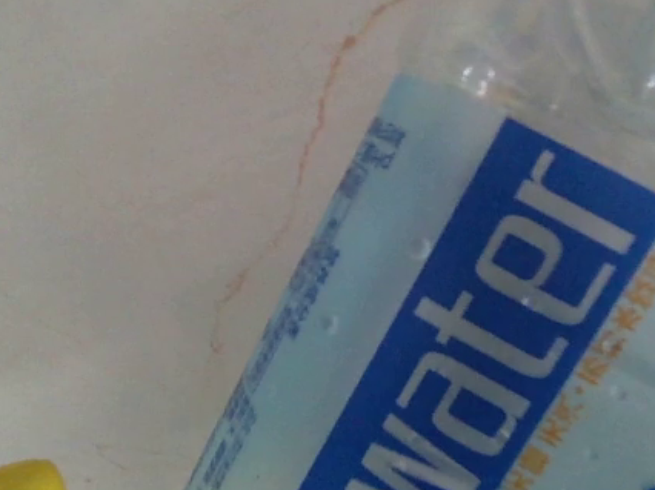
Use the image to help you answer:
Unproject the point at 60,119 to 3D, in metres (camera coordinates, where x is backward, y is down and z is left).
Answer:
(-0.119, -0.024, 0.052)

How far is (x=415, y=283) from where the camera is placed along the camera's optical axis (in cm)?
6.3

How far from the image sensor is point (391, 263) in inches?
2.50

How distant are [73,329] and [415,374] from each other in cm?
8.8

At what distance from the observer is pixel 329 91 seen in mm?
109

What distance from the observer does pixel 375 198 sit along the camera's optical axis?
0.215 feet

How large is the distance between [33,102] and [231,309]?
5.6cm

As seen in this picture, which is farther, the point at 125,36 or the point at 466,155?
the point at 125,36

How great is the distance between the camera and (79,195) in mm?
121

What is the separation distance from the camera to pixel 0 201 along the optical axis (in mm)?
124

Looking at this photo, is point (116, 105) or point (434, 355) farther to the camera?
point (116, 105)

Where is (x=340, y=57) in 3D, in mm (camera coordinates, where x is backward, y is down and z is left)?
(-108, -33, -2)

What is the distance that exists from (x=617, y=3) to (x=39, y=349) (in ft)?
0.42

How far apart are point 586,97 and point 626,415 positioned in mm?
62

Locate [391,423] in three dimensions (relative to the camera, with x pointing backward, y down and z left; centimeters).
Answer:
(-6.2, 1.9, -0.7)

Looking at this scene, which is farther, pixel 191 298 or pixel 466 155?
pixel 191 298

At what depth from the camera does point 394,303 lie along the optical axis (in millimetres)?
63

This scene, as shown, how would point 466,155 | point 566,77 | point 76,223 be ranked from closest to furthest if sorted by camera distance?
point 466,155 < point 566,77 < point 76,223

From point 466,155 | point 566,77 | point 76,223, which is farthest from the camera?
point 76,223

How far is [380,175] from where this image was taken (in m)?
0.07

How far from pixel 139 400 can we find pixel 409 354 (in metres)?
0.08

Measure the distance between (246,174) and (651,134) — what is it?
0.232 ft

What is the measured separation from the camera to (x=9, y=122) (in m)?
0.12
